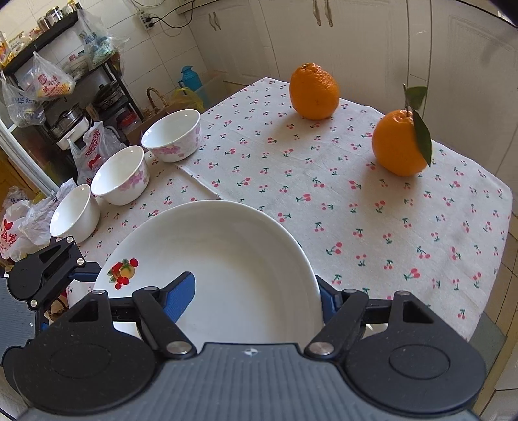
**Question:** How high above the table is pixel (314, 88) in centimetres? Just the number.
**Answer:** 6.3

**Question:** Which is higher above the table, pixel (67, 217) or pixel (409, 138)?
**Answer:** pixel (409, 138)

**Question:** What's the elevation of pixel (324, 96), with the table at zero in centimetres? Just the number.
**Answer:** 5.0

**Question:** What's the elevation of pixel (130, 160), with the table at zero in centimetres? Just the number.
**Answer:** 3.5

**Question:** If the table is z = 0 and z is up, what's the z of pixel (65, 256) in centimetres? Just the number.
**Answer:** 11.2

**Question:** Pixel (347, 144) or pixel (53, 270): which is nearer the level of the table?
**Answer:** pixel (347, 144)

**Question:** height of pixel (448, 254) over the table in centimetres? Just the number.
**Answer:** 0.0

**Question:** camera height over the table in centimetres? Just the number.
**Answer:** 22.5

